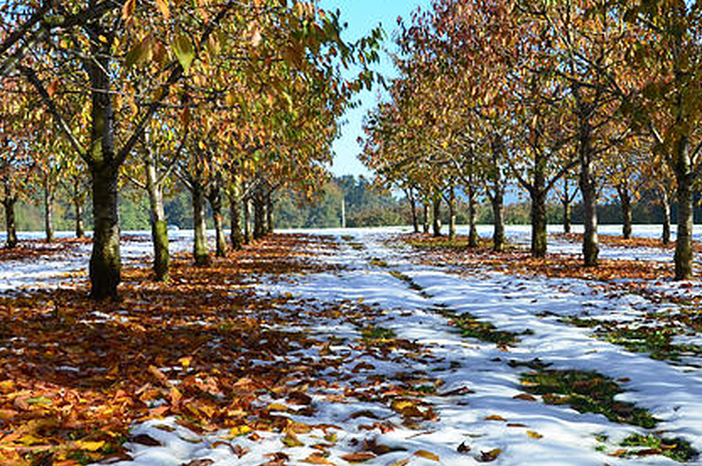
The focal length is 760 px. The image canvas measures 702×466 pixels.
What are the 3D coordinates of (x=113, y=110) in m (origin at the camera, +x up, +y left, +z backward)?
(2.30, 4.30, -14.62)

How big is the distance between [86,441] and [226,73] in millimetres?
5559

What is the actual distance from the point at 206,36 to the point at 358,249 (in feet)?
113

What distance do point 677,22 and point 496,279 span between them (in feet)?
34.9

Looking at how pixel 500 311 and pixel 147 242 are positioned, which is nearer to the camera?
pixel 500 311

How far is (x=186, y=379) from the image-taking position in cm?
740

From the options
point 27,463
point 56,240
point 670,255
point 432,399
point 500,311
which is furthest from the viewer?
point 56,240

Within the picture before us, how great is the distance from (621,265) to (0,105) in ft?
70.6

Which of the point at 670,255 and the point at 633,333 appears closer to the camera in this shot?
the point at 633,333

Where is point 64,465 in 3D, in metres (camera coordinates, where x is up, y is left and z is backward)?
(-1.39, 1.70, -5.00)

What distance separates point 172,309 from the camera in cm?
1277

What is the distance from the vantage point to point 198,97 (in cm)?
1153

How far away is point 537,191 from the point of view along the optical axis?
2695 centimetres

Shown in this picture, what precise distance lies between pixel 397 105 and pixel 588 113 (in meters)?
13.5

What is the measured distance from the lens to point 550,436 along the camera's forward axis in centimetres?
543

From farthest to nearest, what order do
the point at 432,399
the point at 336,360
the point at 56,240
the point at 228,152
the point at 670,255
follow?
the point at 56,240 > the point at 670,255 > the point at 228,152 > the point at 336,360 > the point at 432,399

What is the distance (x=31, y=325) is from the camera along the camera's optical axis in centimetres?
1077

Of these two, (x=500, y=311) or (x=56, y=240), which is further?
(x=56, y=240)

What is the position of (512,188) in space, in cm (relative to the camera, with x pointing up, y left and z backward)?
(197, -711, -3254)

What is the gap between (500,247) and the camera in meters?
30.9

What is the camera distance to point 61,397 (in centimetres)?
668

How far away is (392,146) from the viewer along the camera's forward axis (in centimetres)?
3403

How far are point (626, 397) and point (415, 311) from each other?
608cm
